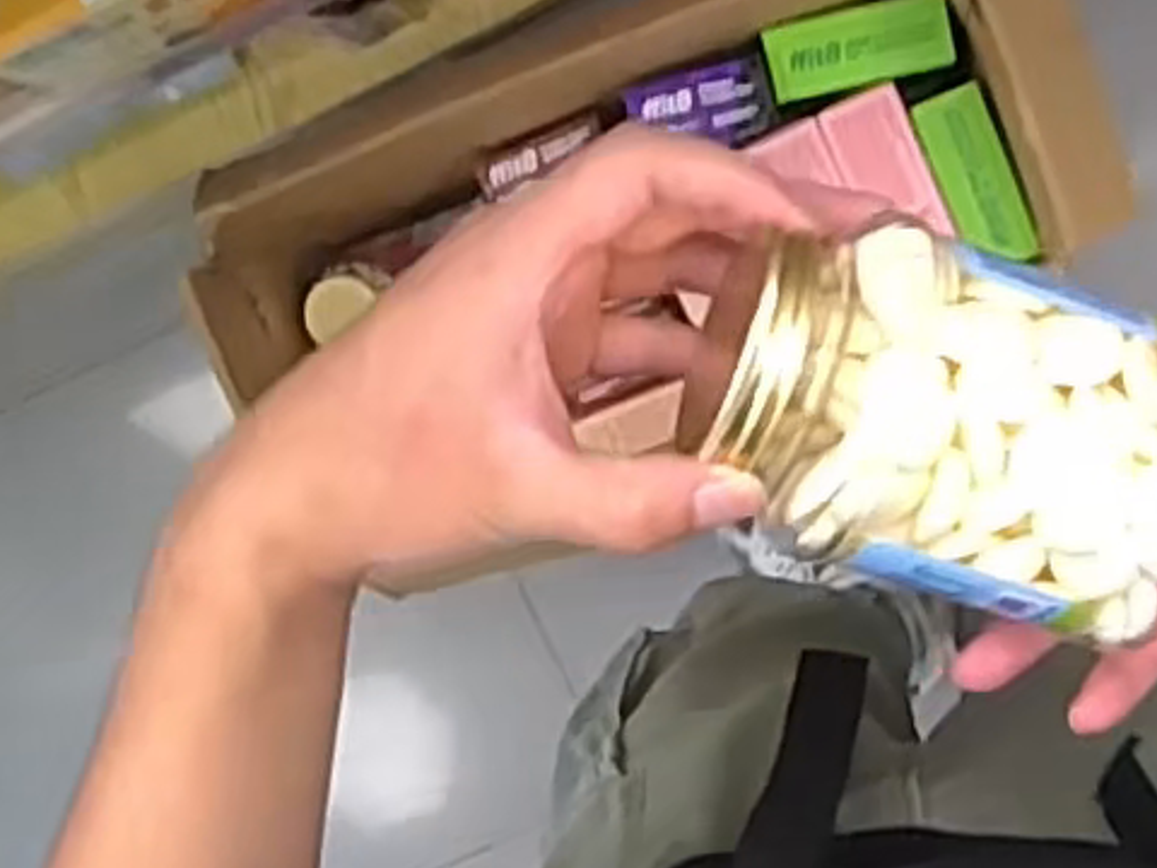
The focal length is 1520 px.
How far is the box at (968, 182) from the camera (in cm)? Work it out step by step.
Endpoints: (950, 86), (1016, 261)
Physical span ≈ 14.0 cm
Span in the image = √((1016 − 950)² + (261 − 86)²) = 187 px
Distance = focal length × physical span / span in the image = 1520 × 14.0 / 187 = 113.8 cm
